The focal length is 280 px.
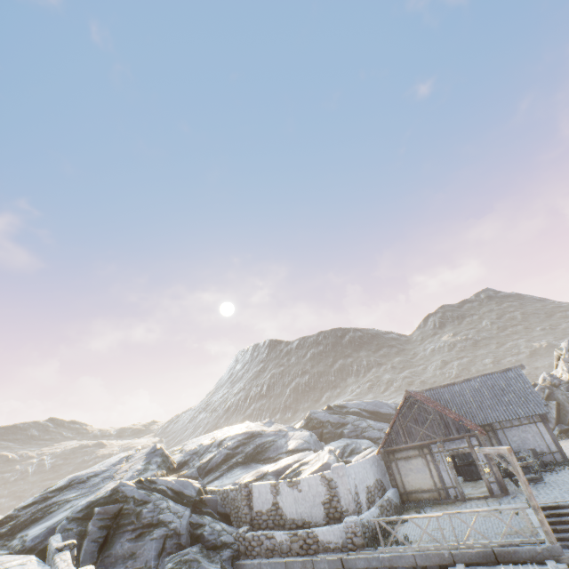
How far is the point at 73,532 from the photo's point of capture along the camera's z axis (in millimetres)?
15219

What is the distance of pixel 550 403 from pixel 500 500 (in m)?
17.5

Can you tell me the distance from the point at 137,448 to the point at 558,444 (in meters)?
31.9

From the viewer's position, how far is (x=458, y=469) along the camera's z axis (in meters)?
20.5

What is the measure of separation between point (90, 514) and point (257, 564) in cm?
968

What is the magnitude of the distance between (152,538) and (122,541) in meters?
1.71

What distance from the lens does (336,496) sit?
1448 cm

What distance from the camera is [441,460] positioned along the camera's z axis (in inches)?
658

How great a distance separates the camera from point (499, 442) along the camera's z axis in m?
19.7

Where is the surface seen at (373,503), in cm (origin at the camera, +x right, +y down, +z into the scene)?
(490, 1202, 1561)

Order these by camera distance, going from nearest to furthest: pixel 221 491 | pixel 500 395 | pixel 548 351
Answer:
pixel 221 491
pixel 500 395
pixel 548 351

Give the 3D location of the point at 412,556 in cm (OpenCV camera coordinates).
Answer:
(515, 1092, 1140)

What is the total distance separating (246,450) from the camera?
2709cm

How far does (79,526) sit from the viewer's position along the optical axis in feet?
50.5

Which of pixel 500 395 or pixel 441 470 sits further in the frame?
pixel 500 395

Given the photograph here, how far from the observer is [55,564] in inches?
392

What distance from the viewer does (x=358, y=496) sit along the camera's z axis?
48.8 ft

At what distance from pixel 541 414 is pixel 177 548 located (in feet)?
77.4

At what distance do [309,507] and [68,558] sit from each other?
10.4 metres

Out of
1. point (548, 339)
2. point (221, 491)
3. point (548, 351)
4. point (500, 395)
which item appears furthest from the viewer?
point (548, 339)

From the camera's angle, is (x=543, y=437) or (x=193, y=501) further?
(x=543, y=437)

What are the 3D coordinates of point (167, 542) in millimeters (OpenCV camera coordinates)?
(-5843, 12908, 14219)

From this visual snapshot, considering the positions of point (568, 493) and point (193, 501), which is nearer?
point (568, 493)
